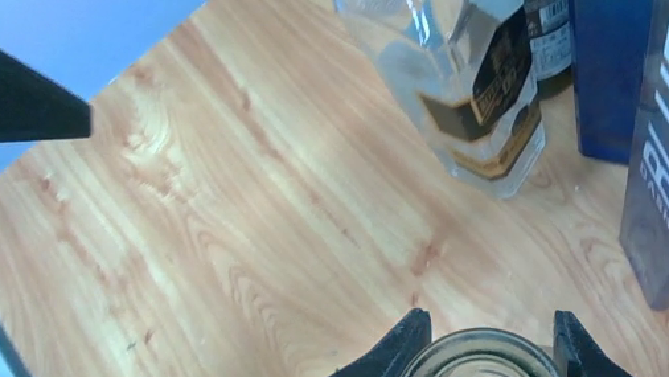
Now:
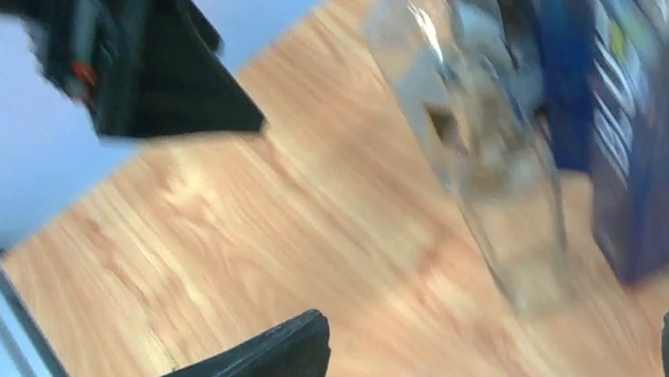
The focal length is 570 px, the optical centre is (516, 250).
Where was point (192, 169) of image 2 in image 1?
[154, 121]
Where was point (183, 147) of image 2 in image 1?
[144, 92]
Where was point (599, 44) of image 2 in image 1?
[659, 60]
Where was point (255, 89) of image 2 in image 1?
[225, 23]
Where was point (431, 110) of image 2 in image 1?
[425, 96]
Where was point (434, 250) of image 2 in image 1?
[432, 245]
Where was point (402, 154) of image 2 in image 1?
[398, 119]
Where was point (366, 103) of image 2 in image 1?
[358, 51]
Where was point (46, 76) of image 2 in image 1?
out of view
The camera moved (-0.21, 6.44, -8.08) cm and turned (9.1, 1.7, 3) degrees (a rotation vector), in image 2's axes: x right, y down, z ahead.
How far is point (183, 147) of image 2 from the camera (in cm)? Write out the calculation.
Same point in image 1: (144, 92)
Lens distortion: small
With the camera's turn undone = (144, 92) rotated by (-9.1, -1.7, -3) degrees = (125, 204)
Disparity in x = 125 − 183 = -58 px
Pixels from centre = 125 − 516 = -391 px
Depth = (focal length × move right − pixels from centre × move ahead) / disparity = (570 × (-0.21) − (-391) × (-8.08)) / (-58) = (-119.7 − 3159.28) / (-58) = -3278.98 / (-58) = 56.5 cm
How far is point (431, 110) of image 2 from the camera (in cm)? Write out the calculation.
Same point in image 1: (425, 96)
Lens distortion: small
With the camera's turn undone = (425, 96) rotated by (-9.1, -1.7, -3) degrees = (405, 195)
Disparity in y = 195 − 110 = 85 px
Pixels from centre = 195 − 250 = -55 px
Depth = (focal length × move down − pixels from centre × move ahead) / disparity = (570 × 6.44 − (-55) × (-8.08)) / 85 = (3670.8 − 444.4) / 85 = 3226.4 / 85 = 38.0 cm
